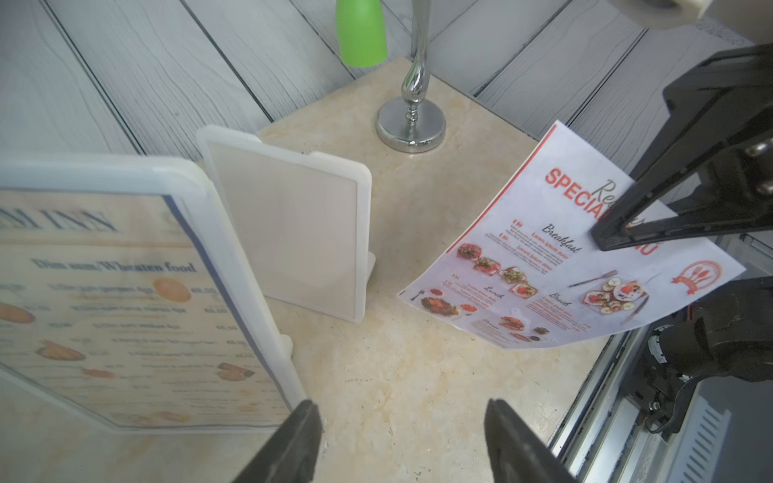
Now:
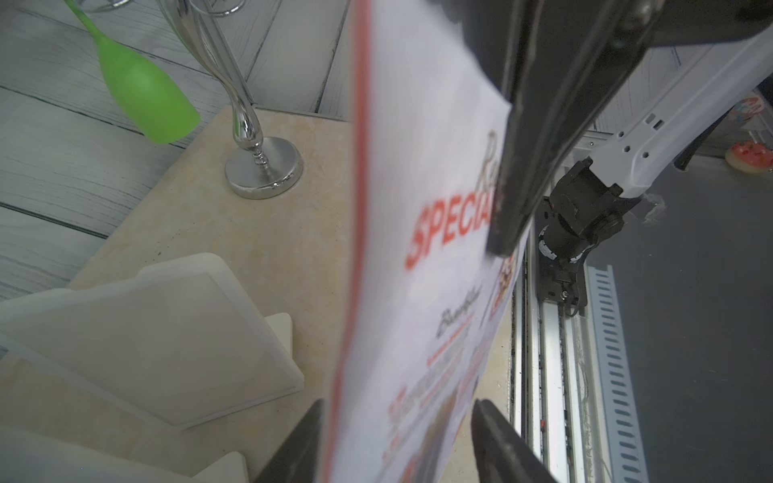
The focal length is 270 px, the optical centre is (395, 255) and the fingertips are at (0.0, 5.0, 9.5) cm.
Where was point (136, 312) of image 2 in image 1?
[290, 183]
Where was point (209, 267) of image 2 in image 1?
[360, 177]
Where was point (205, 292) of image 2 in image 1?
[343, 196]
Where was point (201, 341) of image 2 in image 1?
[316, 233]
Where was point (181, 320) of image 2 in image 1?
[314, 207]
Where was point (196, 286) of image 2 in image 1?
[340, 187]
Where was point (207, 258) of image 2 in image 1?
[362, 169]
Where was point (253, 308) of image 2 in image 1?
[366, 231]
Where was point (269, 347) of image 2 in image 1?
[357, 268]
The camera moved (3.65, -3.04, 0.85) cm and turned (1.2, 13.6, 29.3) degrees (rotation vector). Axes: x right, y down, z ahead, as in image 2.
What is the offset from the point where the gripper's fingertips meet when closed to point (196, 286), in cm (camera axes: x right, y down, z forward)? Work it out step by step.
Same point in image 1: (340, 187)
Lens distortion: small, but non-square pixels can throw off triangulation
Depth ≈ 21.3 cm
Right of the camera ≈ -15.8 cm
Down from the camera ≈ 2.3 cm
Offset = (right, down, depth) − fingertips = (-15.8, 2.3, 21.3) − (0.0, 5.0, 9.5) = (-15.8, -2.7, 11.8) cm
Is that point where the fingertips would close? no
